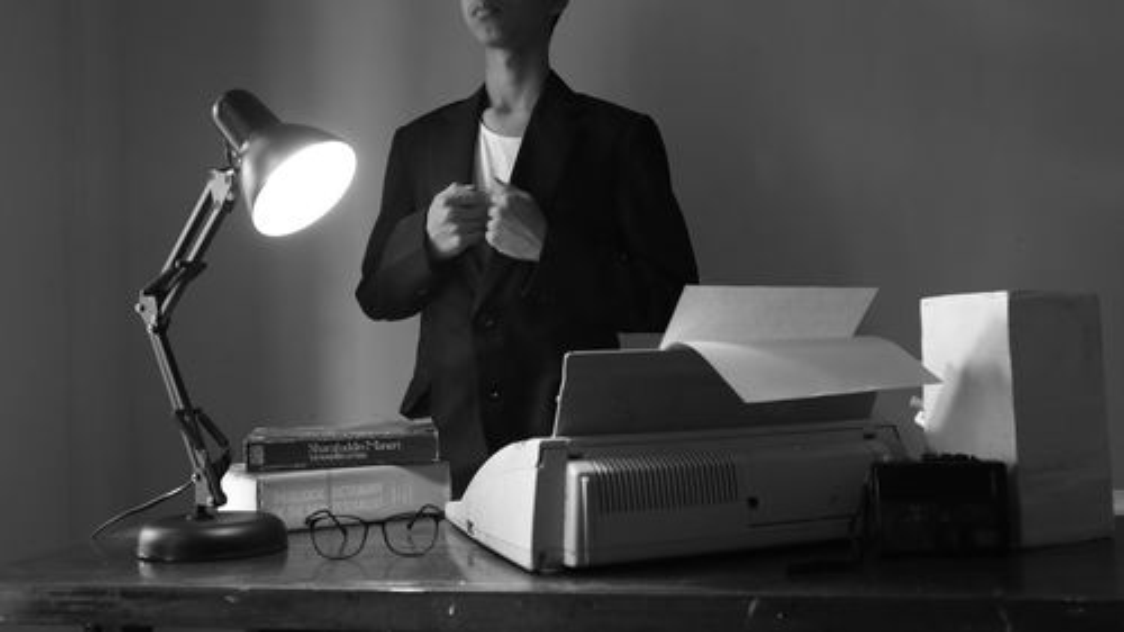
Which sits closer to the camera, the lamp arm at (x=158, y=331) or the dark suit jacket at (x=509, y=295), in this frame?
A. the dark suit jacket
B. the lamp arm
B. the lamp arm
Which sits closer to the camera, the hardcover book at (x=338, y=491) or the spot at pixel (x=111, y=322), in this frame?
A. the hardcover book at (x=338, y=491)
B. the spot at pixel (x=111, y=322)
A. the hardcover book at (x=338, y=491)
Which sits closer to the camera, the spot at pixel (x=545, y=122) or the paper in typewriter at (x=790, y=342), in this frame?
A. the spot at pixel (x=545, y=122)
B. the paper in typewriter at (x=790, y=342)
B. the paper in typewriter at (x=790, y=342)
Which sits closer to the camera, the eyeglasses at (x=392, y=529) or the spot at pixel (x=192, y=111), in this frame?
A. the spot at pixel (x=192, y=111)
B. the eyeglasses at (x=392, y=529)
B. the eyeglasses at (x=392, y=529)
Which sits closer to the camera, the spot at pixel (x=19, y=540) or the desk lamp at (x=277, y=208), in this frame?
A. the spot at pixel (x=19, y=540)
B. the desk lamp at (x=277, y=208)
B. the desk lamp at (x=277, y=208)
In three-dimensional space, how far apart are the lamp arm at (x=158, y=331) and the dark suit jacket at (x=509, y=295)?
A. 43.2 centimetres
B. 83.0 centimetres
B. 83.0 centimetres
